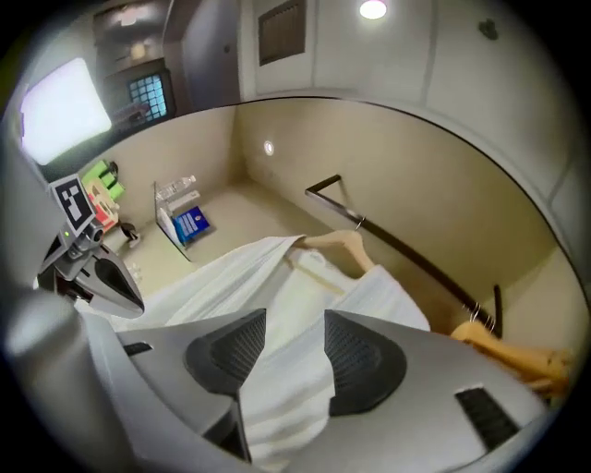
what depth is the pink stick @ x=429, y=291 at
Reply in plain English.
I don't see a pink stick.

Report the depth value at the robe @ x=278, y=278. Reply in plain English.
About 30.1 cm.

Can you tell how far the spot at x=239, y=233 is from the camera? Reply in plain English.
It's about 68.4 cm away.

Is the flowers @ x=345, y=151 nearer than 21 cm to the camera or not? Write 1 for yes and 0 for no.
I can't tell, because I don't see any flowers.

